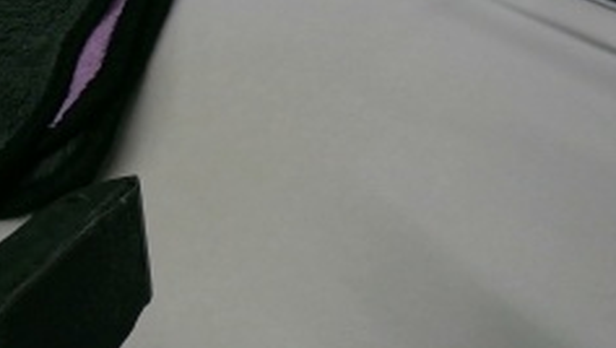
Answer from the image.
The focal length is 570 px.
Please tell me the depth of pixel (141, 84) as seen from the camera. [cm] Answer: 24.8 centimeters
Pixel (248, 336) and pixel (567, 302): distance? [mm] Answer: 88 millimeters
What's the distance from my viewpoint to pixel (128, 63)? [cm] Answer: 24.1 centimeters
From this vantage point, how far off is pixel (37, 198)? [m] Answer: 0.206 meters
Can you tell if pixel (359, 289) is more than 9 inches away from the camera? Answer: no
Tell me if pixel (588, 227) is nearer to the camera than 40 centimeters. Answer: yes
